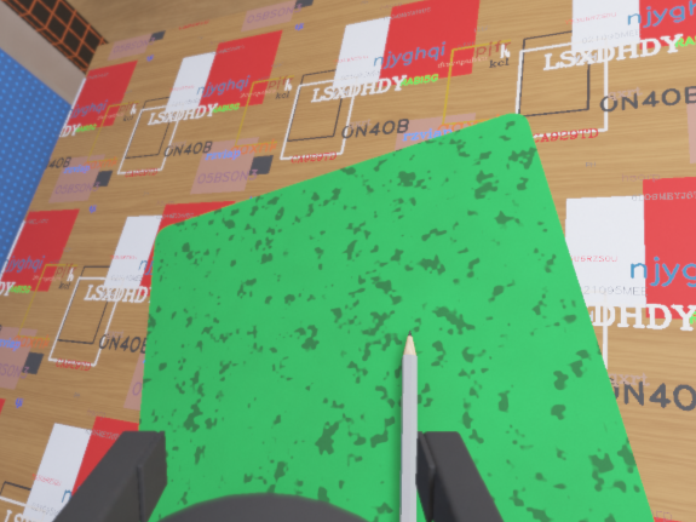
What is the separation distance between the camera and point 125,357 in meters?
0.36

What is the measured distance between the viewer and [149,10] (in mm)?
2355

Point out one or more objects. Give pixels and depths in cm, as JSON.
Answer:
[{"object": "pencil", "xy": [408, 449], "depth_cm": 26.0}]

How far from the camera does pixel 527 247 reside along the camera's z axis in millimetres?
286

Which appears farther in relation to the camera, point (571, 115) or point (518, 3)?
point (518, 3)

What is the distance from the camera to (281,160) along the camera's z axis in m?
0.38

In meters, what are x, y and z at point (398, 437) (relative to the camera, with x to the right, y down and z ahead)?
(0.025, 0.087, 0.271)

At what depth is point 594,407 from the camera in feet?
0.80

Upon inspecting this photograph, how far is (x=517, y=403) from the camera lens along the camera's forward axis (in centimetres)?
25.7

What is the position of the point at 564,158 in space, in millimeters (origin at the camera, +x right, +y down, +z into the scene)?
(117, -56, 300)

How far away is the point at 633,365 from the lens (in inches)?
9.71

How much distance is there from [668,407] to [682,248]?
0.07 meters

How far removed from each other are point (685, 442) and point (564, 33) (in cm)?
23.6

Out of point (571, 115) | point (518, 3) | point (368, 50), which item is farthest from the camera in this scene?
point (368, 50)

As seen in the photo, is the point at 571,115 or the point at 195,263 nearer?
the point at 571,115

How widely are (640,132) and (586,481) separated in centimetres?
17.7

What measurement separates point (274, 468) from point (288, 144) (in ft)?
0.70

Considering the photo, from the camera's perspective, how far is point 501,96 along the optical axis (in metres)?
0.33
